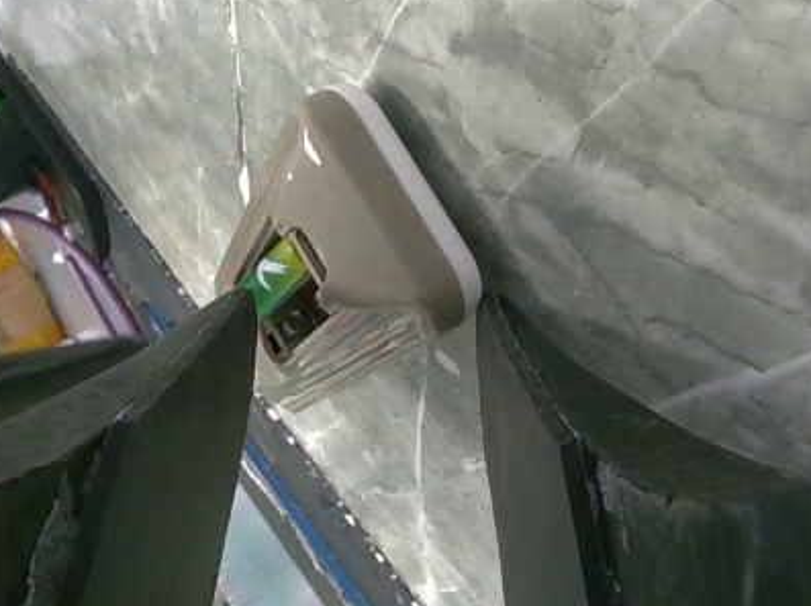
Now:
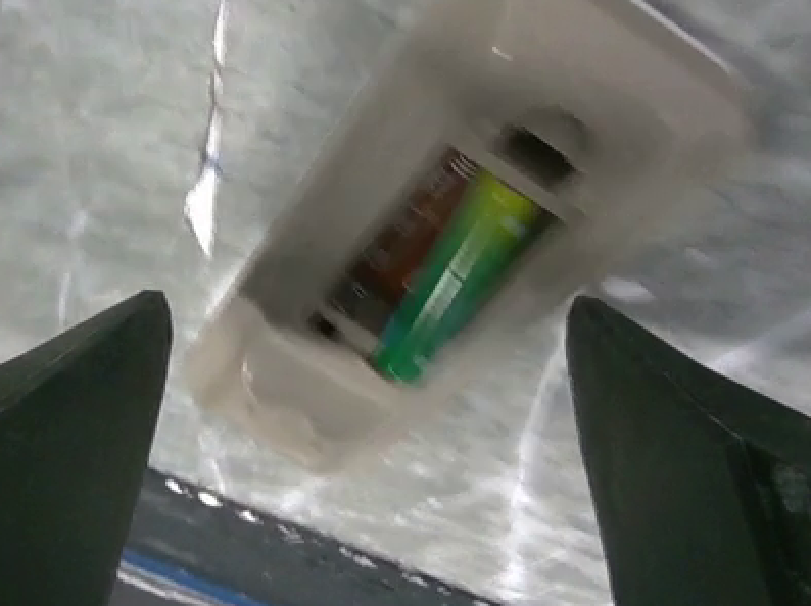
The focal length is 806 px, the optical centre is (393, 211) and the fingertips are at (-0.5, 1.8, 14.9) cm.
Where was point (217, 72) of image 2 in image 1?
[239, 95]
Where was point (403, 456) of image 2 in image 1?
[358, 440]
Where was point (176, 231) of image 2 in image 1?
[236, 197]
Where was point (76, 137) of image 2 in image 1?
[193, 113]
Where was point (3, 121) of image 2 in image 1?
[166, 89]
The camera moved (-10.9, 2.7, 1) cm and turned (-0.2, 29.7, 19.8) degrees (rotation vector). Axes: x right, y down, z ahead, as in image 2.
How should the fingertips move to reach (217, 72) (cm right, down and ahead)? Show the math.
Same point in image 1: (239, 95)
Lens distortion: small
Without the rotation = (239, 95) rotated by (0.2, -29.7, -19.8) degrees = (-332, 221)
Disparity in x = -332 - 217 = -549 px
Pixels from centre = -332 - 393 = -725 px
Depth = (focal length × move right - pixels from centre × move ahead) / disparity = (806 × (-10.9) - (-725) × 1) / (-549) = (-8785.4 - (-725)) / (-549) = -8060.4 / (-549) = 14.7 cm
Right of the camera = (x - centre x) × depth / focal length = (217 - 393) × 14.7 / 806 = -3.2 cm
Down from the camera = (y - centre y) × depth / focal length = (72 - 211) × 14.7 / 806 = -2.5 cm
From the fingertips = (right, down, depth) - fingertips = (-3.2, -2.5, 14.7) - (-0.5, 1.8, 14.9) = (-2.7, -4.3, -0.2) cm
If I closed now, would that point be between the fingertips? no
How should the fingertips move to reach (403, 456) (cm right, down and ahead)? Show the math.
Same point in image 1: (358, 440)
Lens distortion: small
Without the rotation = (358, 440) rotated by (0.2, -29.7, -19.8) degrees = (-3, 548)
Disparity in x = -3 - 403 = -406 px
Pixels from centre = -3 - 393 = -396 px
Depth = (focal length × move right - pixels from centre × move ahead) / disparity = (806 × (-10.9) - (-396) × 1) / (-406) = (-8785.4 - (-396)) / (-406) = -8389.4 / (-406) = 20.7 cm
Right of the camera = (x - centre x) × depth / focal length = (403 - 393) × 20.7 / 806 = 0.3 cm
Down from the camera = (y - centre y) × depth / focal length = (456 - 211) × 20.7 / 806 = 6.3 cm
From the fingertips = (right, down, depth) - fingertips = (0.3, 6.3, 20.7) - (-0.5, 1.8, 14.9) = (0.8, 4.5, 5.8) cm
If I closed now, would that point be between the fingertips? no
